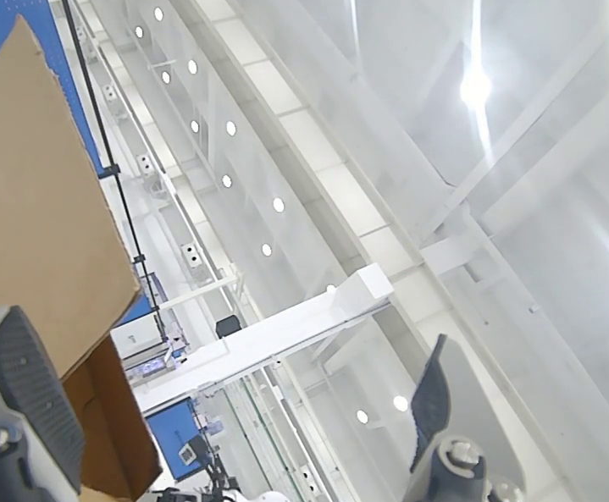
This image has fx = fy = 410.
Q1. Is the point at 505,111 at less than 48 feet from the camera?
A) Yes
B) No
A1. A

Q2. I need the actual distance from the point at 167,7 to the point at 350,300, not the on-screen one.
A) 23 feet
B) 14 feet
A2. A

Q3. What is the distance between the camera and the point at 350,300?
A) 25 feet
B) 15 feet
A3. A

